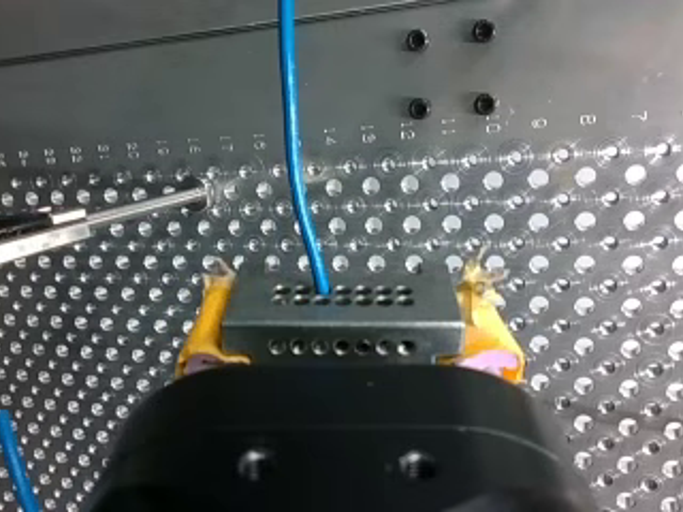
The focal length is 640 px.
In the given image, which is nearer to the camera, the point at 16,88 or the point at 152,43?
the point at 152,43

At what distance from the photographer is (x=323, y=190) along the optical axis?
0.331m

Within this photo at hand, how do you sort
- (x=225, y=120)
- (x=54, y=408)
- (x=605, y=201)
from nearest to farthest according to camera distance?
(x=605, y=201) → (x=225, y=120) → (x=54, y=408)

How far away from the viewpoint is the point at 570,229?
294 mm

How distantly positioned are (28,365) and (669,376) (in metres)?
0.391

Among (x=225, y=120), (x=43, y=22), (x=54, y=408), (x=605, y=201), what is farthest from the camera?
(x=54, y=408)

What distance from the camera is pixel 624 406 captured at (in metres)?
0.305

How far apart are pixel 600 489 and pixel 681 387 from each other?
67 mm

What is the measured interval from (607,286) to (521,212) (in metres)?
0.052

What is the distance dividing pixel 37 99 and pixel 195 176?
112mm

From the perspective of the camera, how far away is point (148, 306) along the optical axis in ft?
1.274

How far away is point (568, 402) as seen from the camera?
31.4 centimetres

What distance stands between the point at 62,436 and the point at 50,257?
0.423 feet

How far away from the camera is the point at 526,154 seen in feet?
0.961

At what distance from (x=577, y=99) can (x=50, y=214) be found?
222mm

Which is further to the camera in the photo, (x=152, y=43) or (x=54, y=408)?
(x=54, y=408)

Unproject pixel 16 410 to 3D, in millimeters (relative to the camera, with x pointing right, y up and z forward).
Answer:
(-230, -109, 451)

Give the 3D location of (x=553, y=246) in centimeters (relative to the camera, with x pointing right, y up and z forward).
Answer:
(9.9, 0.4, 29.9)

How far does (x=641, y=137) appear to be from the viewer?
0.275 meters

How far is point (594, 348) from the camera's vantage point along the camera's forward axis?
303 mm

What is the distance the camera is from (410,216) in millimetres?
318

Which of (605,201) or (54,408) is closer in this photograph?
(605,201)

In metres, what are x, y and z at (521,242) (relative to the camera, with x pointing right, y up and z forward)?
(0.086, 0.007, 0.304)
